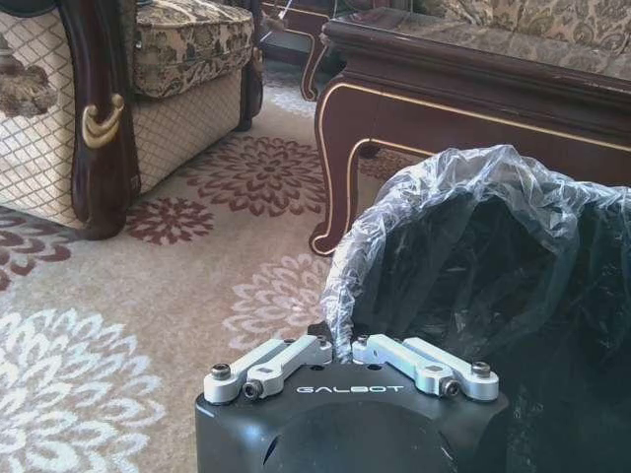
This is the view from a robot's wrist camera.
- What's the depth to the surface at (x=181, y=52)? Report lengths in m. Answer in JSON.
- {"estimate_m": 0.873}
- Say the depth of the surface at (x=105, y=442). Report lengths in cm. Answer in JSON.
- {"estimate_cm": 54.3}
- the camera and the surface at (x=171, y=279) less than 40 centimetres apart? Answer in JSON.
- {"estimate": false}
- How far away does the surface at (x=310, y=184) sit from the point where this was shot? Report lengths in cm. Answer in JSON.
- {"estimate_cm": 128.3}
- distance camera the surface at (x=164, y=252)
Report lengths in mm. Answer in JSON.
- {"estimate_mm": 895}
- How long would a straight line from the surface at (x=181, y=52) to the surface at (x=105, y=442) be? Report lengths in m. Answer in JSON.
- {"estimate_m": 0.786}
